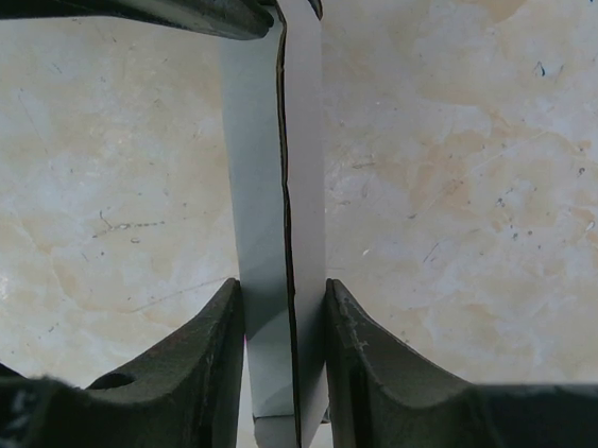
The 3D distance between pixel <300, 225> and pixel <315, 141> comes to 2cm.
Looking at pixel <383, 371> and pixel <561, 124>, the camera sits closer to pixel <383, 371>.
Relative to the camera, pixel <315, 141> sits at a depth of 11cm.
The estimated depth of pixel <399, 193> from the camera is 21cm.
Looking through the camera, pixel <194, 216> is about 21cm away.
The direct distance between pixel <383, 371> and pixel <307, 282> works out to 4cm.
